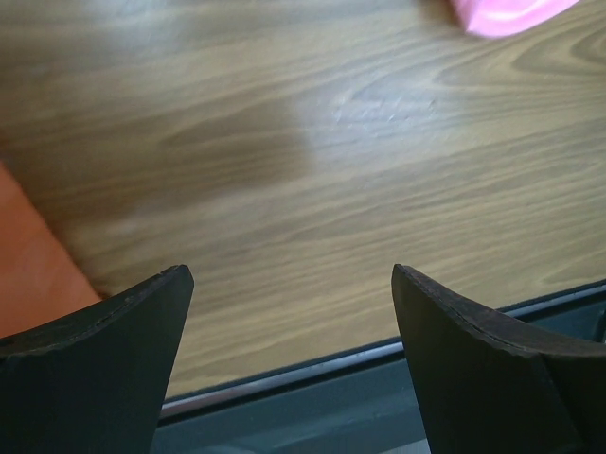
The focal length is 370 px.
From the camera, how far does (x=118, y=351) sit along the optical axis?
0.310ft

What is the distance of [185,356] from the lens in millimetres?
250

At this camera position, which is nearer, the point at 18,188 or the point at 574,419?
the point at 574,419

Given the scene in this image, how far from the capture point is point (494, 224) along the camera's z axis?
25.1cm

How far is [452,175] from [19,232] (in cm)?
23.2

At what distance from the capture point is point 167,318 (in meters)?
0.13

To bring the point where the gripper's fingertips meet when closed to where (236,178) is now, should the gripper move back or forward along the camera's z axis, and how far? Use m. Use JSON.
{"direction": "forward", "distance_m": 0.048}

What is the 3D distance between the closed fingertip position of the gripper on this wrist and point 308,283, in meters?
0.10

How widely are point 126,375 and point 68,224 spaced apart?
0.13 m

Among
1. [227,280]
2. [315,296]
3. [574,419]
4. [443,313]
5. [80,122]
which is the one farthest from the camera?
[315,296]

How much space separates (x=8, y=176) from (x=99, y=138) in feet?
0.15

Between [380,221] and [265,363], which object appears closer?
[380,221]

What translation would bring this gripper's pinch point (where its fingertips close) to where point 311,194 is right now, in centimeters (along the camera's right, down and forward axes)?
(0.9, -3.8, 6.2)

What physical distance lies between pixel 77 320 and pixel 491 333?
97 millimetres

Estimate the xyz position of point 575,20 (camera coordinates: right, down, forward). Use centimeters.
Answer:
(14.2, -11.2, 19.3)

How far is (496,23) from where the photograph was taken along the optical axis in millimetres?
178

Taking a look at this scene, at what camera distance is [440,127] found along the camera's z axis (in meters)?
0.21

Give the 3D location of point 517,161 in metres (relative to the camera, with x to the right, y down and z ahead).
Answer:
(0.132, -0.044, 0.229)

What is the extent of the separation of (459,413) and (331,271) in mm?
156

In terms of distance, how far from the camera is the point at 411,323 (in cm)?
12.7

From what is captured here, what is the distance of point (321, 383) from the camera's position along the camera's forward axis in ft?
0.96

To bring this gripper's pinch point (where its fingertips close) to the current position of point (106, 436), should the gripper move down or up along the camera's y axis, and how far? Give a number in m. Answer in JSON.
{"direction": "down", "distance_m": 0.033}

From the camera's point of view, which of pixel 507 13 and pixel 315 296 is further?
pixel 315 296

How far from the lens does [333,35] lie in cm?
17.3

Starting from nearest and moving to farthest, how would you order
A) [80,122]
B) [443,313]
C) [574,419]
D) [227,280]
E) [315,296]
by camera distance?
[574,419] < [443,313] < [80,122] < [227,280] < [315,296]

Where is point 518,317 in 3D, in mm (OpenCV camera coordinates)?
(177, 71, 306)

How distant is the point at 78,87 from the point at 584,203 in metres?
0.32
